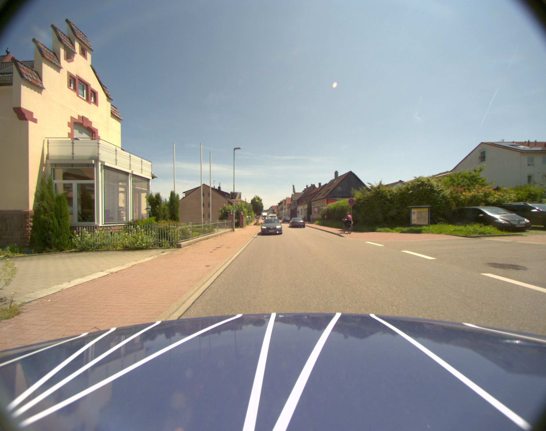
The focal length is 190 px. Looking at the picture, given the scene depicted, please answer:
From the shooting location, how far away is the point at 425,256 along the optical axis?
741 centimetres

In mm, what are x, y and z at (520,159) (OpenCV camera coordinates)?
(37661, -8822, 29325)

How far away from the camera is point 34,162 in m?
9.43

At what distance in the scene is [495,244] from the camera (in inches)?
345

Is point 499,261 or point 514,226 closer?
point 499,261

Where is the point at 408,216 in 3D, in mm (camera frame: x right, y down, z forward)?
(10942, -94, 15637)

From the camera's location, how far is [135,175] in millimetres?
12393

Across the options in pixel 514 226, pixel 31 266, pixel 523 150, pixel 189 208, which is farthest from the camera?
pixel 189 208

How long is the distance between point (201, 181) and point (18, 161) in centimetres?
856

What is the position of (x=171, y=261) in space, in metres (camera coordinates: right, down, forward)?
(-3.73, 1.61, 7.00)

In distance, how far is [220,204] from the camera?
50.7 m

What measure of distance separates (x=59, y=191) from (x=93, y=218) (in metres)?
3.07

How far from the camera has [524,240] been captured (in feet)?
30.8

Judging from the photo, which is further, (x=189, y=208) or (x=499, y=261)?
(x=189, y=208)

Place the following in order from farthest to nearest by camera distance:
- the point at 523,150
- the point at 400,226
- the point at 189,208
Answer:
the point at 189,208 > the point at 523,150 > the point at 400,226

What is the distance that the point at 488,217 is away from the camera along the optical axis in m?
12.1

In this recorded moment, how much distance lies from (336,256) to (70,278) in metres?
8.29

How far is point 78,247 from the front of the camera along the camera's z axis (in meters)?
8.91

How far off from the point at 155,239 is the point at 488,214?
20.9 meters

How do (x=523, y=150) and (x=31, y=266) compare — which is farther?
(x=523, y=150)

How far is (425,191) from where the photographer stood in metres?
14.6

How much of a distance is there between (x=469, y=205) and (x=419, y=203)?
4105 mm

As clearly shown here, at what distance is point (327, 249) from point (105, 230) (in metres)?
10.9
